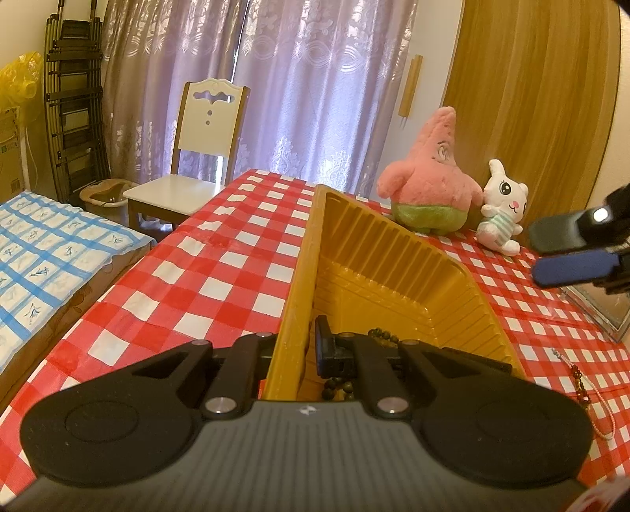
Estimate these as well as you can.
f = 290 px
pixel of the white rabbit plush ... (x=502, y=213)
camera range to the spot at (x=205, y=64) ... 125 cm.
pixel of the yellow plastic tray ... (x=393, y=276)
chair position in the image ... (x=207, y=134)
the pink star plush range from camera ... 47 cm.
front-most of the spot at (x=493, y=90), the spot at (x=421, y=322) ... The spot at (x=421, y=322).
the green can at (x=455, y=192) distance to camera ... Not in view.
